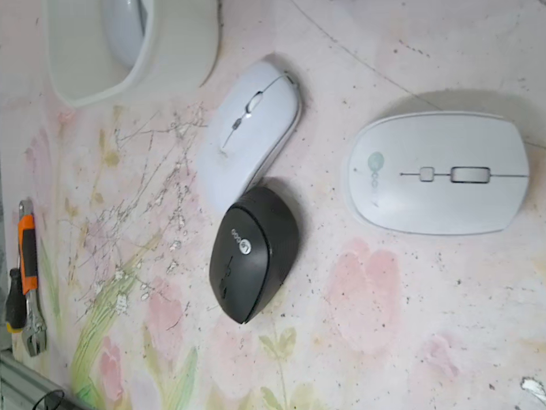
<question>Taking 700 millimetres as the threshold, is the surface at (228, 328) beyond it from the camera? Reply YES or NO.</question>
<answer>NO.</answer>
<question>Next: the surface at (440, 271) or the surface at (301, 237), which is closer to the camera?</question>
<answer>surface at (440, 271)</answer>
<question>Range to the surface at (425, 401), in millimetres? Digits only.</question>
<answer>206</answer>
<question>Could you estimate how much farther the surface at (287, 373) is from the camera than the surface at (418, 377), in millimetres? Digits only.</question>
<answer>68</answer>
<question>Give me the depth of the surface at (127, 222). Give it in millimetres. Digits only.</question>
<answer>424</answer>
